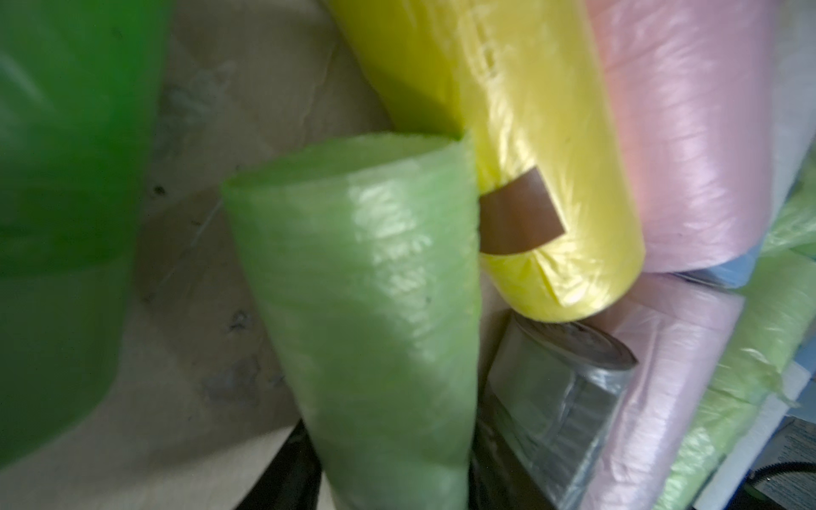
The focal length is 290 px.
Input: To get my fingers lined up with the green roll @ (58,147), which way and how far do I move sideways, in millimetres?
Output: Looks like 41 mm to the left.
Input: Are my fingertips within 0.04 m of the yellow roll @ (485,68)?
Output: no
